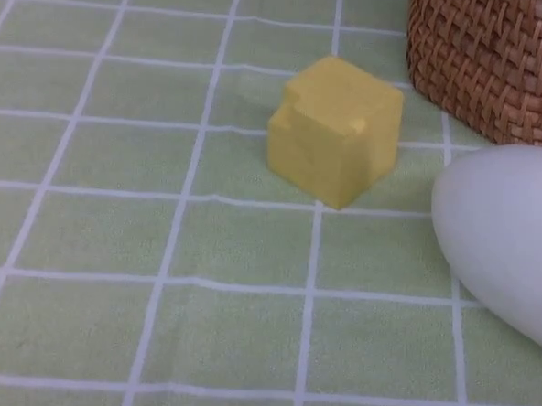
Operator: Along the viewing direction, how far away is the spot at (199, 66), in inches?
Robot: 13.8 inches.
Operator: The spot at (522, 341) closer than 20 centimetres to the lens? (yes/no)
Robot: No.
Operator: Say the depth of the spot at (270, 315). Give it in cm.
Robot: 25.6 centimetres.
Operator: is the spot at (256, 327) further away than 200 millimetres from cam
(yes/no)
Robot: Yes.
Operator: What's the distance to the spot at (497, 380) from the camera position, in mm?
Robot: 236 millimetres.
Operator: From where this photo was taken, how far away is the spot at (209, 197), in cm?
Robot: 29.3 centimetres.
